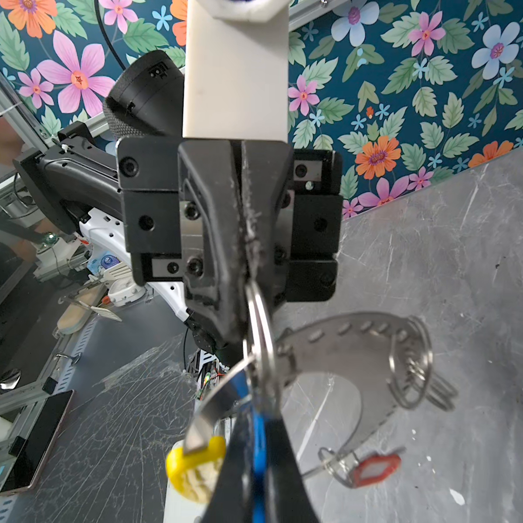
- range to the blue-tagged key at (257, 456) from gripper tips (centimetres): 3
